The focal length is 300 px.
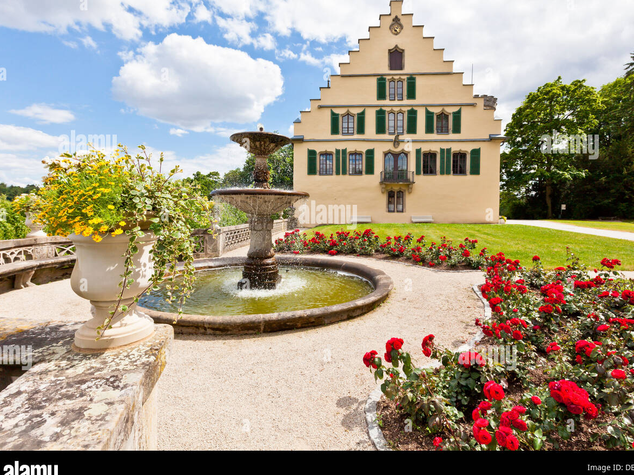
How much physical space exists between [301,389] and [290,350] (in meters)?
0.86

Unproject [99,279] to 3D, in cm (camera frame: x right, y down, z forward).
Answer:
(-118, 23, 168)

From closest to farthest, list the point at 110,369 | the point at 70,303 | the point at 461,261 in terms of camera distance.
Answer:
the point at 110,369 < the point at 70,303 < the point at 461,261

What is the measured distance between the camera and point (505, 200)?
123ft

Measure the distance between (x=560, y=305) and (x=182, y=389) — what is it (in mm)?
4418

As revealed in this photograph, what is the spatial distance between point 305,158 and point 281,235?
8067 mm

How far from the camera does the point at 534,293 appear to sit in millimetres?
4816

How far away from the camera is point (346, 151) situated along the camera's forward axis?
2318cm

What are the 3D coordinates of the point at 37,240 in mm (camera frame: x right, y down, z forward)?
(-7344, 87, 8223)

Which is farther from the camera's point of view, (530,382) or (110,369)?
(530,382)

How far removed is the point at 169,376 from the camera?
10.5 feet

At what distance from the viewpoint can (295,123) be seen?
2339 cm

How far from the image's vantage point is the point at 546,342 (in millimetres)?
3285

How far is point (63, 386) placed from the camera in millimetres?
1377

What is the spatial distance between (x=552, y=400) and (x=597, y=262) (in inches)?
379

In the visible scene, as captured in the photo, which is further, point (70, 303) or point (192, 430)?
point (70, 303)

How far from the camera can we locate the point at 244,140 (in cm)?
651

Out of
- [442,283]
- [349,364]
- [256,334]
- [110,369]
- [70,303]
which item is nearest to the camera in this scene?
[110,369]

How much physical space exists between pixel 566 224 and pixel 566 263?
1544 centimetres

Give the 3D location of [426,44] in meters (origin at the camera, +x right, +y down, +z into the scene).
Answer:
(8.29, -14.54, 22.55)

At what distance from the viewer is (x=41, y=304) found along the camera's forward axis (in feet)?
17.7

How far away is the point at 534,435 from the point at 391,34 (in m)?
27.2
